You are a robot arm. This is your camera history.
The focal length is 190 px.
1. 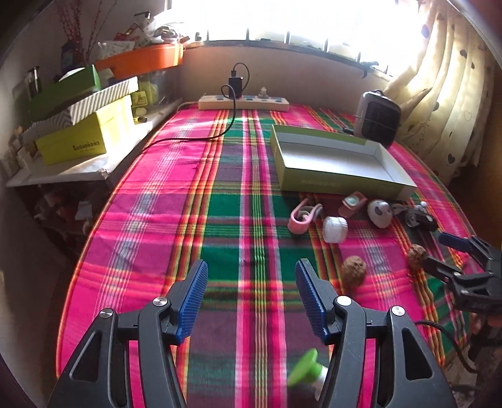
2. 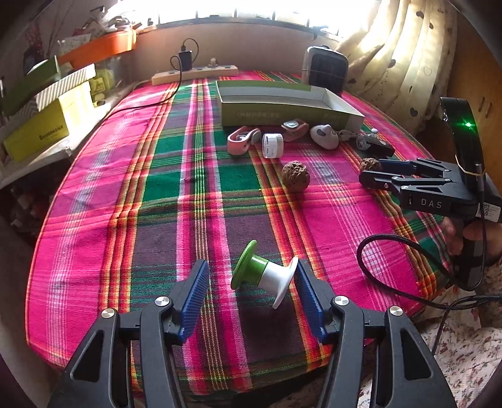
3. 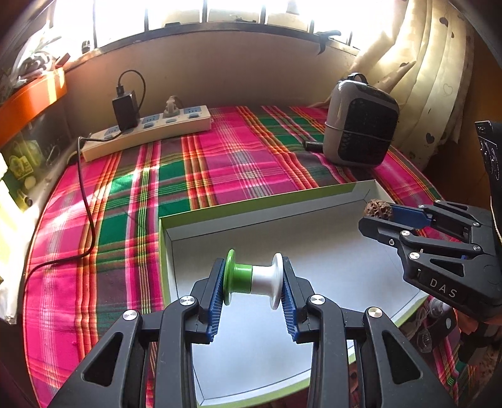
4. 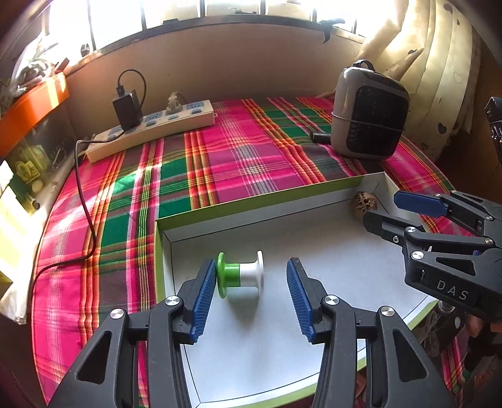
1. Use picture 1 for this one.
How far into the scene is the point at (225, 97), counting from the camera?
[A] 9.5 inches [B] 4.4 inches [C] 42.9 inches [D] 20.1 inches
D
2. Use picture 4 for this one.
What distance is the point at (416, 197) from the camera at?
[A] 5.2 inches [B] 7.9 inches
A
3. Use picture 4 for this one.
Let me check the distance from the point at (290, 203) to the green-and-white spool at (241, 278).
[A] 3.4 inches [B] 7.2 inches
A
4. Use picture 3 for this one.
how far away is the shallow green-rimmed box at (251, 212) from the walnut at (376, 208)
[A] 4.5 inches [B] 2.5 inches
A
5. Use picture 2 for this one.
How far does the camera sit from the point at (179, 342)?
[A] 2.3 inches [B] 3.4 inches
A
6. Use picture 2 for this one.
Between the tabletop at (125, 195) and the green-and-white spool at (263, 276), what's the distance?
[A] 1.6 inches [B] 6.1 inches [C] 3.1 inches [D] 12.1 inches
B
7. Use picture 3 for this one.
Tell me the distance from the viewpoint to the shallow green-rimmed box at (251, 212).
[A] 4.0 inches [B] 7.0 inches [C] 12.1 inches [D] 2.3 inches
B
